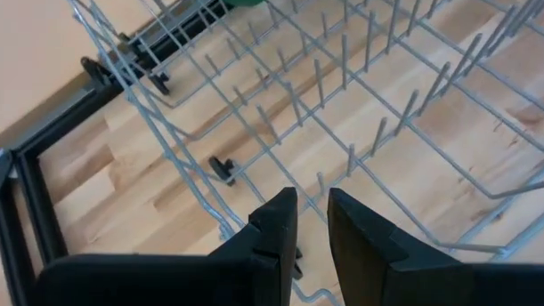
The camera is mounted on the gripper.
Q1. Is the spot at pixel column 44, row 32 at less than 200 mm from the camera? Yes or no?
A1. No

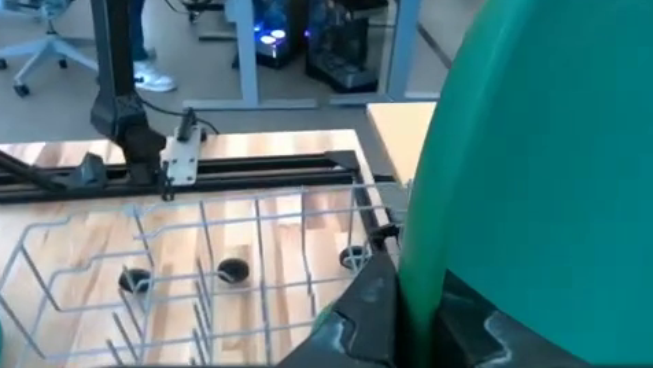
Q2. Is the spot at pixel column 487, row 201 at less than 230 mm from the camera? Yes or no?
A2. Yes

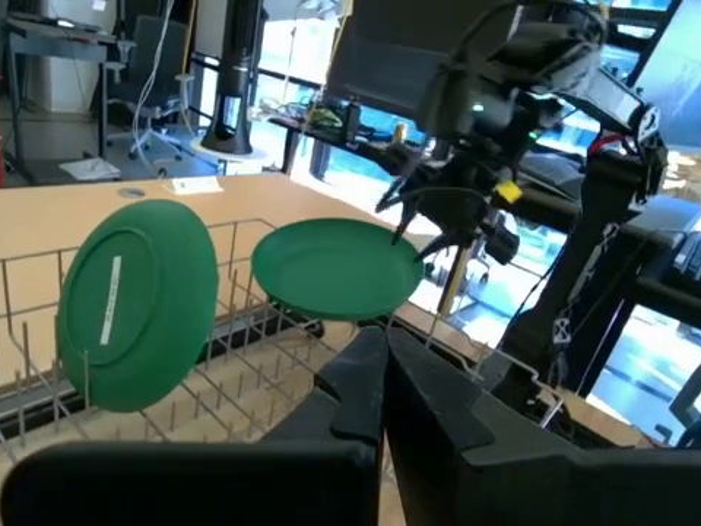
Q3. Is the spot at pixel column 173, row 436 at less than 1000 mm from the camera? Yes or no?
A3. Yes

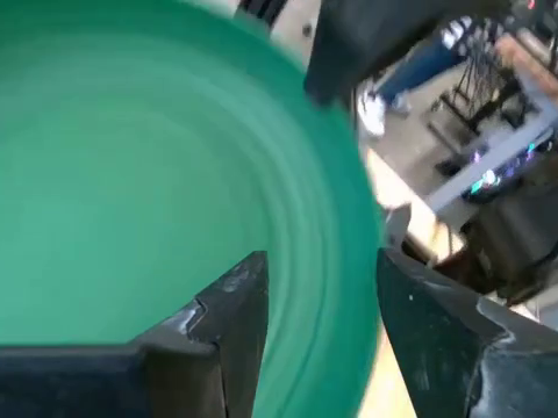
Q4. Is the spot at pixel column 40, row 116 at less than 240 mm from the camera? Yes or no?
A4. Yes

